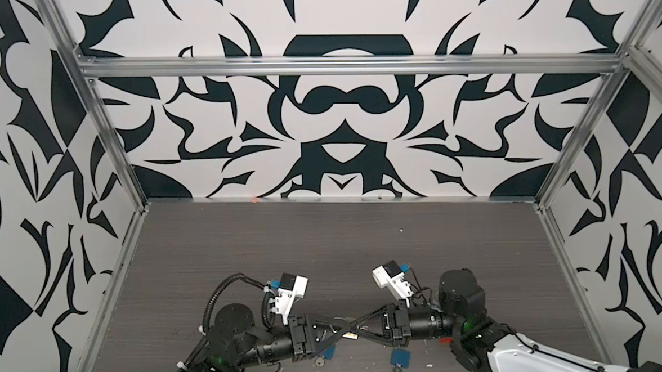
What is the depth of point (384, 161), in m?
1.193
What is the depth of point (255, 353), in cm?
67.7
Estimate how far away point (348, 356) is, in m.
0.936
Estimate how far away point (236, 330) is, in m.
0.617
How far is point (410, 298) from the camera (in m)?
0.753
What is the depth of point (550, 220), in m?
1.274
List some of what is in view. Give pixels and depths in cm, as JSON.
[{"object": "right blue padlock", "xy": [401, 358], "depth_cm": 94.1}]
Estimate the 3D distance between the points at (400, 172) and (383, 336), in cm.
64.2
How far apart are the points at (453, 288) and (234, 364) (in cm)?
35.2
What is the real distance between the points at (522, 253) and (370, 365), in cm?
53.0
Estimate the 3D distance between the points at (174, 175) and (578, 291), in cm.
113.9
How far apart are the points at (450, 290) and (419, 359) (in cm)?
33.5
